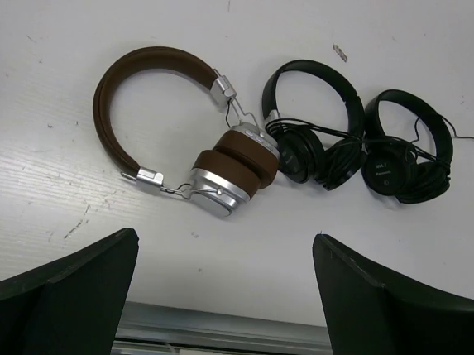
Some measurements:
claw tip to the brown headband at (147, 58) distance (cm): 27
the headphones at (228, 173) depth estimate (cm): 32
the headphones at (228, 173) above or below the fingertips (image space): above
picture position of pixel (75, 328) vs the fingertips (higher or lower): lower
